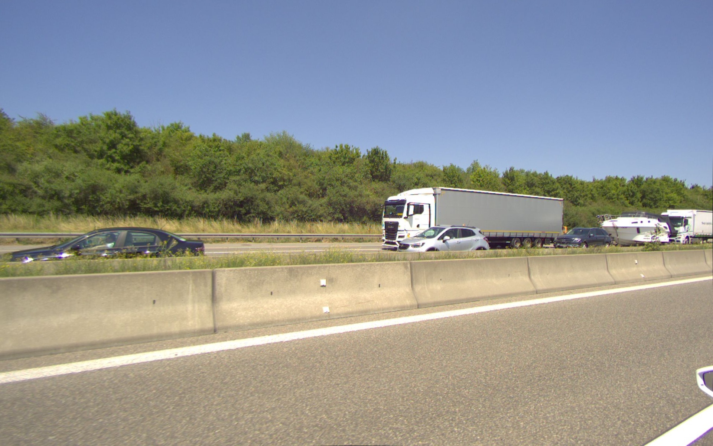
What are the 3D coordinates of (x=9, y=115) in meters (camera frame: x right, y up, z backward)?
(-35.29, 10.70, -36.89)

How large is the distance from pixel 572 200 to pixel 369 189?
4770cm

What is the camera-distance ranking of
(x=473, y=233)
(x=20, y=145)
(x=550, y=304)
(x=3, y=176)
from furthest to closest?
(x=20, y=145) → (x=3, y=176) → (x=473, y=233) → (x=550, y=304)

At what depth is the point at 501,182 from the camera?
212 feet

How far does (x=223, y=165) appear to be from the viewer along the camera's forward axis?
37.3 metres

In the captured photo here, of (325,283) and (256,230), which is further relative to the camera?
(256,230)

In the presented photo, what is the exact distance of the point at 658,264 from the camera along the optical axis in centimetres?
1199

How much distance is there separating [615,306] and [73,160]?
3932cm

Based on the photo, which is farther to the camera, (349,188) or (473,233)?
(349,188)

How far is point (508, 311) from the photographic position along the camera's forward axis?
20.7 ft

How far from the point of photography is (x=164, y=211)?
32.5 meters

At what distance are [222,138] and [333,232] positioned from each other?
2302 centimetres

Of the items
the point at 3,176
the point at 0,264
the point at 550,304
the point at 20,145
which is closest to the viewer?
the point at 0,264

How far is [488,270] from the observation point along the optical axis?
7.99 meters

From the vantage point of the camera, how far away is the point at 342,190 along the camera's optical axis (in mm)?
40532

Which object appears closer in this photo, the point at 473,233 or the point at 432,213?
the point at 473,233

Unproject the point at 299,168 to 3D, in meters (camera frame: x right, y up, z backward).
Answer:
(-7.16, 6.51, -43.67)

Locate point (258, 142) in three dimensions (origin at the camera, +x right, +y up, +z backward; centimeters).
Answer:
(-1353, 1072, -4900)

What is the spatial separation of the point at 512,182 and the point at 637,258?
56.9 meters

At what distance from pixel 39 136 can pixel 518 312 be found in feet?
143

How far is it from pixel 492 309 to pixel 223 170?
1402 inches

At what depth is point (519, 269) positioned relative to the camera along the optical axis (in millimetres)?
8586

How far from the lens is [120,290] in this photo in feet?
15.0
